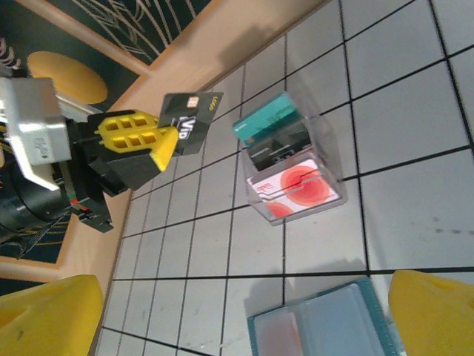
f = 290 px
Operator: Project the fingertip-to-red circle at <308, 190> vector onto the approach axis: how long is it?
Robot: 0.213 m
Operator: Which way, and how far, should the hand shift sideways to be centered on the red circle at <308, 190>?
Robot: 0.075 m right
